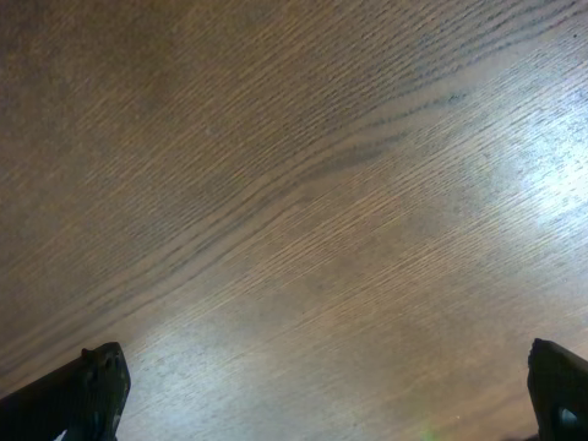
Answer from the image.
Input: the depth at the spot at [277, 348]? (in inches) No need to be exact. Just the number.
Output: 11
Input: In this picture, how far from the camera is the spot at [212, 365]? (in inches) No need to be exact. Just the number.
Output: 12
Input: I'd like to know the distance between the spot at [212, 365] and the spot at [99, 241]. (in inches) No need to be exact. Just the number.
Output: 5
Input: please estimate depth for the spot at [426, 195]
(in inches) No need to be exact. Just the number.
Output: 9
